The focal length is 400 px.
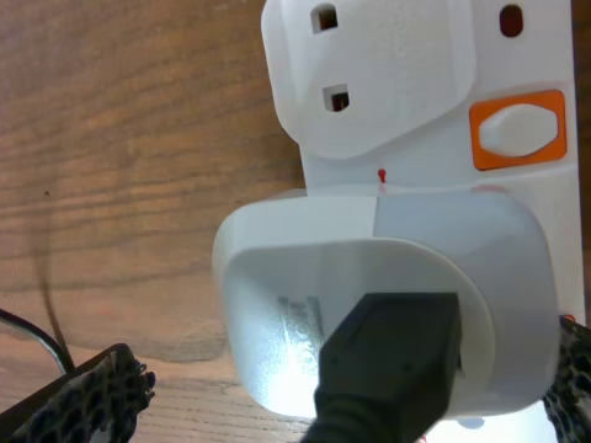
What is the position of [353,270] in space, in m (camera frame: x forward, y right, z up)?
(0.072, 0.011, -0.009)

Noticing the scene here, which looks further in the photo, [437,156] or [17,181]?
[17,181]

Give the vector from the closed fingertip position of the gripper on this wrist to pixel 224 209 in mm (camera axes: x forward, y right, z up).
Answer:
(54, -32, 39)

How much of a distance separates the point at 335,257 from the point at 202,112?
9.2 cm

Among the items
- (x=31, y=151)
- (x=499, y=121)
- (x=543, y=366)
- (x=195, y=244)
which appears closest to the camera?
(x=543, y=366)

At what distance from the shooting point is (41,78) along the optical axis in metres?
0.167

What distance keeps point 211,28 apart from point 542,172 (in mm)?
111

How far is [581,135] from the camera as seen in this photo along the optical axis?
0.102 metres

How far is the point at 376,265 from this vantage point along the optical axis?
70 mm

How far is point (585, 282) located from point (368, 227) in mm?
82

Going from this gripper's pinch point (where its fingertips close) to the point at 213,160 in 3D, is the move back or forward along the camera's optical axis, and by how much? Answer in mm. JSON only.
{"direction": "forward", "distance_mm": 51}

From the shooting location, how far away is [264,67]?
0.131 meters

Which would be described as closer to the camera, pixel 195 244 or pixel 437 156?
pixel 437 156

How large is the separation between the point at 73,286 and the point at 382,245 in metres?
0.169

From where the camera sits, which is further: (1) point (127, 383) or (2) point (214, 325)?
(2) point (214, 325)

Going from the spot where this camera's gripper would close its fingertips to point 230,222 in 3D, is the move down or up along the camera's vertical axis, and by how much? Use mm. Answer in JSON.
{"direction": "up", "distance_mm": 34}

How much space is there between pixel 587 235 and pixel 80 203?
187 millimetres

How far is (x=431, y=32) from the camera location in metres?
0.085

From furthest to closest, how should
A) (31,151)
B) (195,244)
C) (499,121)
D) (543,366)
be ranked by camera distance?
(31,151) → (195,244) → (499,121) → (543,366)

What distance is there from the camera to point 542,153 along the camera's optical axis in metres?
0.088

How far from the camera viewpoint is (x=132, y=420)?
95mm

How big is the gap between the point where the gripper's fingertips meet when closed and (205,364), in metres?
0.091

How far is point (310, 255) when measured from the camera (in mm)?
76

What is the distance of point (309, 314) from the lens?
0.078 m

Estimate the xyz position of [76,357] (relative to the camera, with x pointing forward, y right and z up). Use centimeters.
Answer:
(20.0, -10.5, -6.6)

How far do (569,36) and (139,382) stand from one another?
12.7cm

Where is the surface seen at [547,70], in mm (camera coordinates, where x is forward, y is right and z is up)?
(84, 56, 34)
